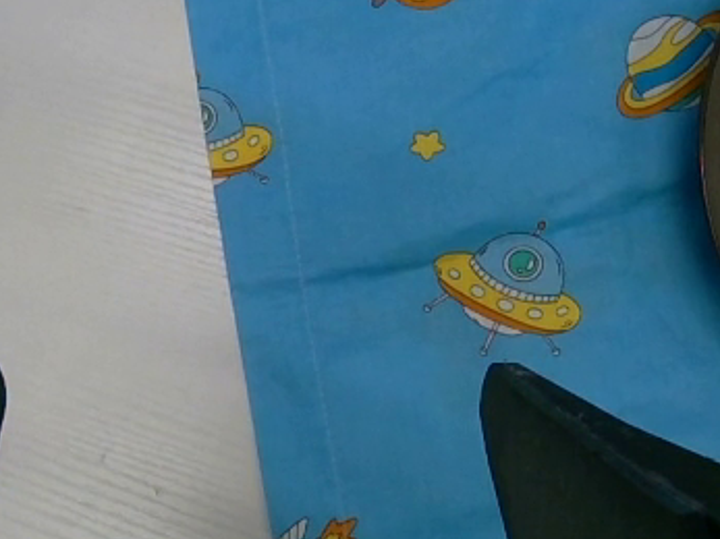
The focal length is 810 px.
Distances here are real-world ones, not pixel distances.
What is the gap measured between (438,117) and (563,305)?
0.086 metres

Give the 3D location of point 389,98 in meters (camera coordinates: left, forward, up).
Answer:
(-0.011, 0.318, 0.066)

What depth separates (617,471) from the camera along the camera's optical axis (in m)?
0.095

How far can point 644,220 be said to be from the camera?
322mm

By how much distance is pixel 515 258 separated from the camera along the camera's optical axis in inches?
12.51

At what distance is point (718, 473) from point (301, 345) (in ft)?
0.732

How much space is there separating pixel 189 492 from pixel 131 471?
0.078 feet

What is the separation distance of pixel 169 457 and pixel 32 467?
0.054 metres

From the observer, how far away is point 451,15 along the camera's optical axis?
32.2 centimetres

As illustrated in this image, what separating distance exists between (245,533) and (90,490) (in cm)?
6.2

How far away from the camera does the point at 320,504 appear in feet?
1.004

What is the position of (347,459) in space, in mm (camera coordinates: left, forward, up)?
(5, 308, -72)

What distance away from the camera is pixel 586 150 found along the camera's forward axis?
323mm

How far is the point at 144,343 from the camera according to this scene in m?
0.306

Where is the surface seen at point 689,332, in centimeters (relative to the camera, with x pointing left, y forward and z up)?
(-12.4, 32.1, -2.4)

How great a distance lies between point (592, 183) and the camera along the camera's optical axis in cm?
32.2

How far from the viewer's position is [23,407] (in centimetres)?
30.1

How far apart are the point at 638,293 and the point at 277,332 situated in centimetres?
13.8
